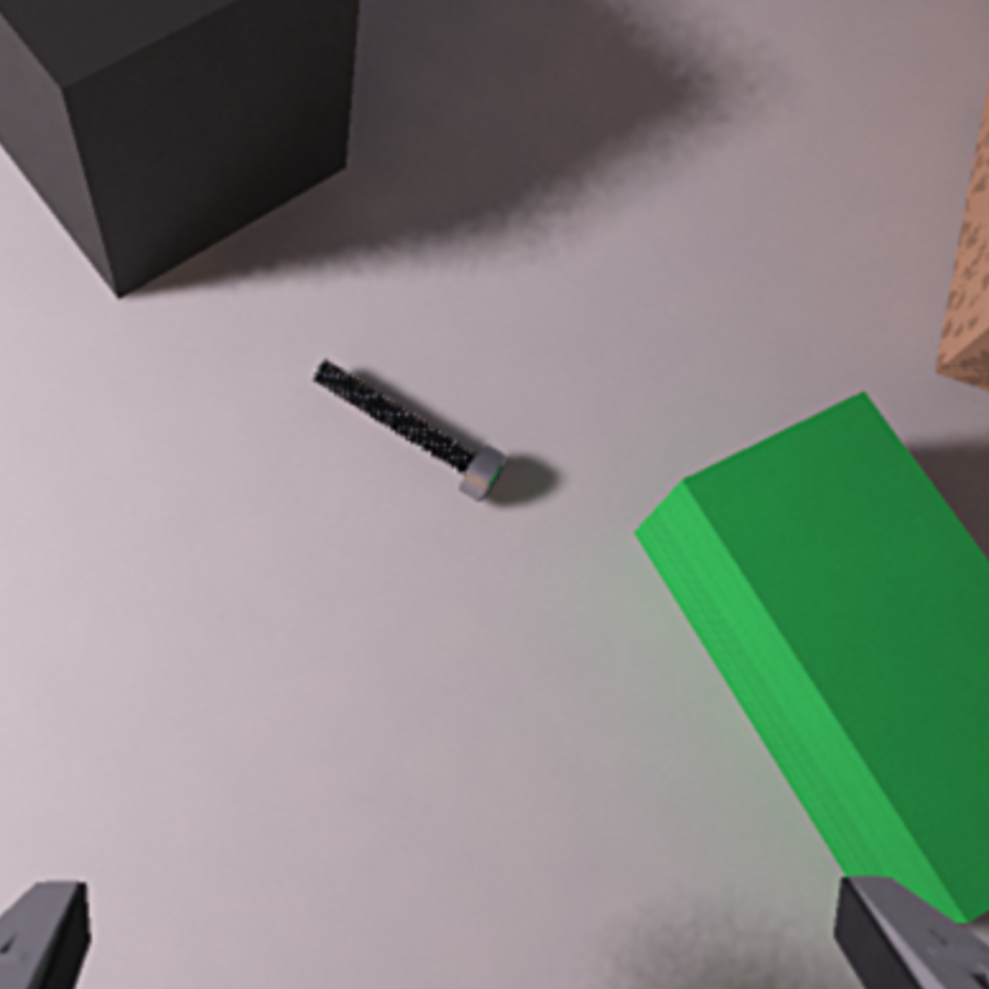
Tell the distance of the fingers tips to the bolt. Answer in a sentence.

The gap between the jaw tips and the bolt is about 0.093 metres.

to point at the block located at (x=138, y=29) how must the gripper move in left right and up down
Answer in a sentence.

The gripper is lined up with the block located at (x=138, y=29) once it moves 0.041 metres left and 0.089 metres up.

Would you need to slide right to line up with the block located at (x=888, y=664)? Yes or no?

Yes

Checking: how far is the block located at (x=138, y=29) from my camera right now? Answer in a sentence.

The camera is separated from the block located at (x=138, y=29) by 0.154 metres.

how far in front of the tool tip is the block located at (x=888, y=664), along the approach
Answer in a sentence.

The approach-axis offset between the TCP and the block located at (x=888, y=664) is 0.051 metres.

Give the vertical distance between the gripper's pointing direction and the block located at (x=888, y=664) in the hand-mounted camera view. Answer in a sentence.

The vertical component of the block located at (x=888, y=664)'s offset from the gripper axis, in the wrist image, is 0.001 metres up.

